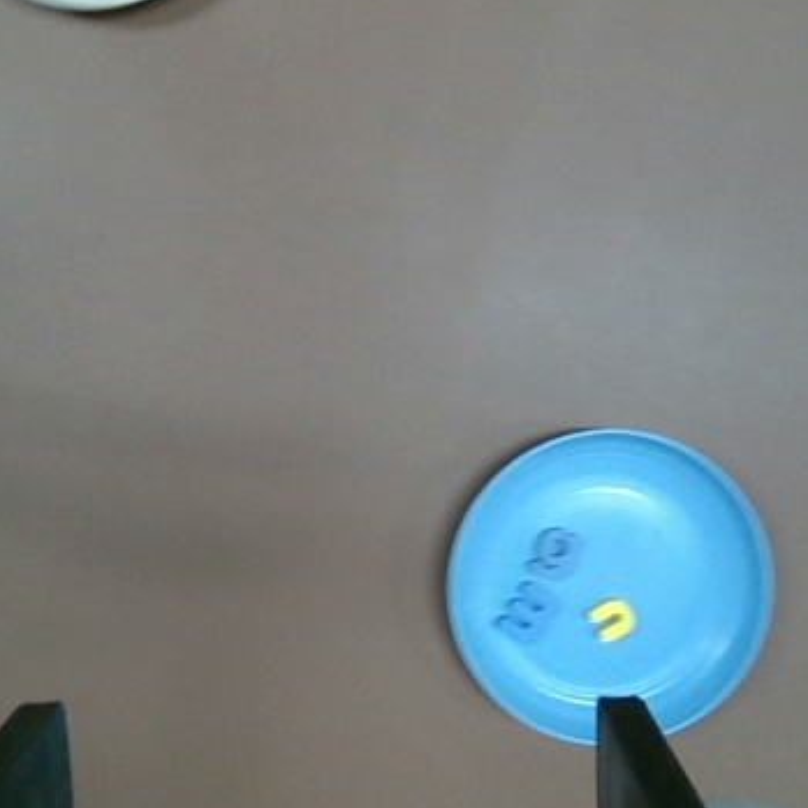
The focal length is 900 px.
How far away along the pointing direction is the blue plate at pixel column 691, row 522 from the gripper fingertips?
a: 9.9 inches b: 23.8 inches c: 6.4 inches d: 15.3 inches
d
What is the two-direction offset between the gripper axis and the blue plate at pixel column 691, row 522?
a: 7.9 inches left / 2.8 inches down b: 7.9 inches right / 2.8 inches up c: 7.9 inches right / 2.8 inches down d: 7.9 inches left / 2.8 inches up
c
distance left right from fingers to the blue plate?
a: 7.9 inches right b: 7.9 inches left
a
